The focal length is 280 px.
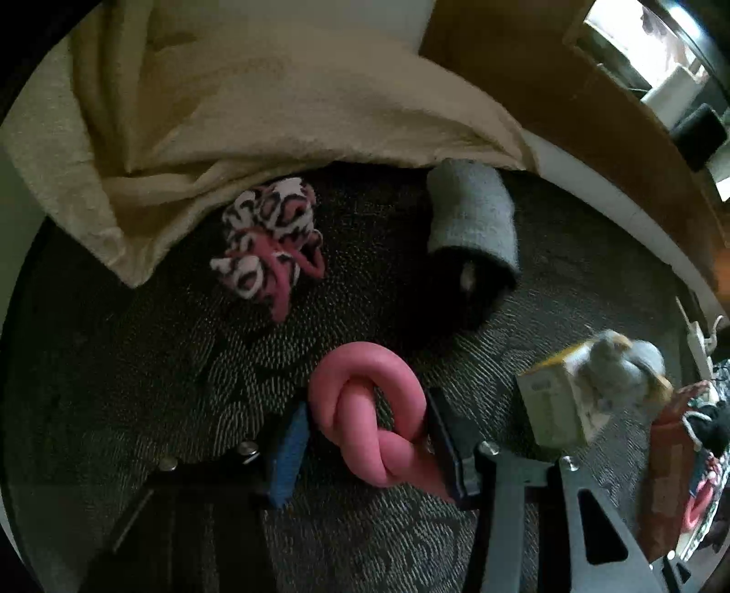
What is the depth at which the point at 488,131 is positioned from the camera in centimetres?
18.3

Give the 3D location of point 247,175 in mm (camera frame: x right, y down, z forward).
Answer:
(-77, -92, 149)

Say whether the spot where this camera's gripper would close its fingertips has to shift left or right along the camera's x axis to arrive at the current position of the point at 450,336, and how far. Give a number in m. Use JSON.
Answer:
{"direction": "right", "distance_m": 0.047}

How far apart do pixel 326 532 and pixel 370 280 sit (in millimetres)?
140

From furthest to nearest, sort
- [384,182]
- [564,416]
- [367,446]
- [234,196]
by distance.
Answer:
[384,182] > [234,196] > [564,416] > [367,446]

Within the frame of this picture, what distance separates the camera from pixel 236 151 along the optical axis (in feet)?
0.424

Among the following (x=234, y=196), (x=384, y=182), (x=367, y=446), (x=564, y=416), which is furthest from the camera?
(x=384, y=182)

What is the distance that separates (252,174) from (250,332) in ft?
0.330

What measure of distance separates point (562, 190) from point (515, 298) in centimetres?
19.9

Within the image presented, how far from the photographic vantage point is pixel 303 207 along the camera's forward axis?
0.395ft

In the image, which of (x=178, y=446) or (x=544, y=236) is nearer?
(x=178, y=446)

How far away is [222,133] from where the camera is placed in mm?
121

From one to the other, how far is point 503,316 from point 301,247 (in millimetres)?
130

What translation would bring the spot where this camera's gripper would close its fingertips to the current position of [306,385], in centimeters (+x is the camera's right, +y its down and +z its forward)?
(-3.0, -0.3, 0.4)

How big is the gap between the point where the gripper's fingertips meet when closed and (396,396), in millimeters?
30

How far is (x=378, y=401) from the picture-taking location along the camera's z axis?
0.138 metres

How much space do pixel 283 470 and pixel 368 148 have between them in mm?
187

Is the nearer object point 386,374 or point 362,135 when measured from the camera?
point 386,374

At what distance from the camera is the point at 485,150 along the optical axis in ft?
0.660

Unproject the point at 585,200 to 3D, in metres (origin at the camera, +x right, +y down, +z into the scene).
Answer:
(0.274, -0.152, 0.252)

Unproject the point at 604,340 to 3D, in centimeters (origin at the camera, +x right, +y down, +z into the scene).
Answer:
(11.3, 0.9, 9.9)

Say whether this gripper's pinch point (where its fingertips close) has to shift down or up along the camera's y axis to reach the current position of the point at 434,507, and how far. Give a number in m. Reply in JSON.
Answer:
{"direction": "down", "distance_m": 0.065}

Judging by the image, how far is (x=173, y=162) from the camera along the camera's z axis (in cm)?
11.7

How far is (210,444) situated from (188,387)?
3.2 cm

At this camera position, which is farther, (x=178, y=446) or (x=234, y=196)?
(x=234, y=196)

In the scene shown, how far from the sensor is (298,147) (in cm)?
14.5

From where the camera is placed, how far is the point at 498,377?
0.154 metres
